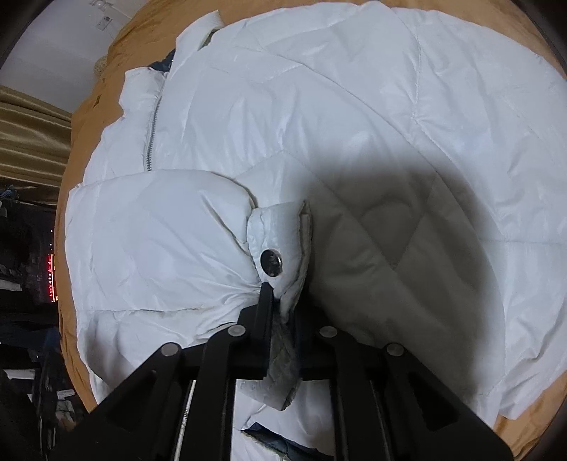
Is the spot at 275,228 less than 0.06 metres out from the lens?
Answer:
No.
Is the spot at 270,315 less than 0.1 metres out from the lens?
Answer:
Yes.
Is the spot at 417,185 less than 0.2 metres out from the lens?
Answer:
Yes.
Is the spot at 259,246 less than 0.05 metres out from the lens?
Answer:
No.
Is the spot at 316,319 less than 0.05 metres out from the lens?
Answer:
No.
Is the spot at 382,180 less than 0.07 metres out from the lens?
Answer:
No.
